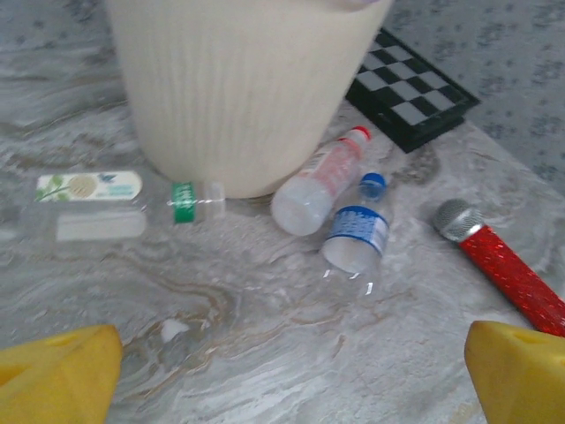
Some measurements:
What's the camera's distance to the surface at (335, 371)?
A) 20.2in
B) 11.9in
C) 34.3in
B) 11.9in
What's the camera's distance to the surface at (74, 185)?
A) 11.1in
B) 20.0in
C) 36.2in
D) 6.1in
A) 11.1in
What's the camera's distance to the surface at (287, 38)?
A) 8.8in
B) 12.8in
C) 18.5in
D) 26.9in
A) 8.8in
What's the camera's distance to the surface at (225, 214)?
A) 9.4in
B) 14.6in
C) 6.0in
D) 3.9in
B) 14.6in
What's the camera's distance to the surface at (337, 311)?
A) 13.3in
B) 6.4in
A) 13.3in
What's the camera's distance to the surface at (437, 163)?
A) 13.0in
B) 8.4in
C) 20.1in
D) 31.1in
C) 20.1in
